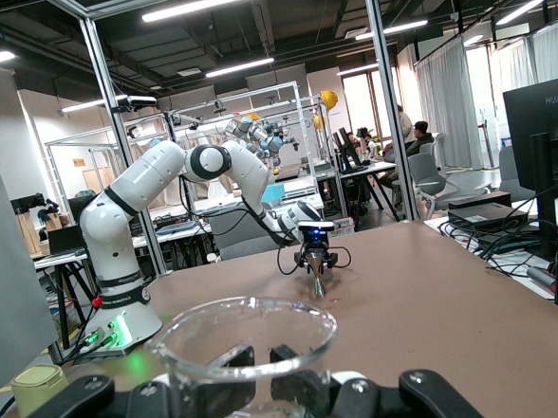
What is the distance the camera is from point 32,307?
1.724 meters

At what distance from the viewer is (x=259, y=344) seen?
13.6 cm

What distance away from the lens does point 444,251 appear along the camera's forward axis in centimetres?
114.9

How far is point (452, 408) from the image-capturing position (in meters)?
0.087

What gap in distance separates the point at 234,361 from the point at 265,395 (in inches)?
1.49

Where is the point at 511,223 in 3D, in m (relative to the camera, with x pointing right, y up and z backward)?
(0.765, -0.047, -1.175)

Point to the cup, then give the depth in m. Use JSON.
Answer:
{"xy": [244, 354], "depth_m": 0.135}

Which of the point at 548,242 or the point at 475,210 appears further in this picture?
the point at 475,210

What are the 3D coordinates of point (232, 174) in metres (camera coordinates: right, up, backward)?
(-0.140, 0.104, -1.130)

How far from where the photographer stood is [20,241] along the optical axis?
1.744 m

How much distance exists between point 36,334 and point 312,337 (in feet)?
6.628

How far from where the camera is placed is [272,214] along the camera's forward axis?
1262 mm

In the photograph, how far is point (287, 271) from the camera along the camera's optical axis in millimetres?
1331

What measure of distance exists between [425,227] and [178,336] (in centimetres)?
146.6

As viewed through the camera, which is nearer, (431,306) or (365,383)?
(365,383)

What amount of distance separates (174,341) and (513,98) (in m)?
1.296

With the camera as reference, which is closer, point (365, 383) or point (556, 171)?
point (365, 383)

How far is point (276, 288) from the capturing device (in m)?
1.180
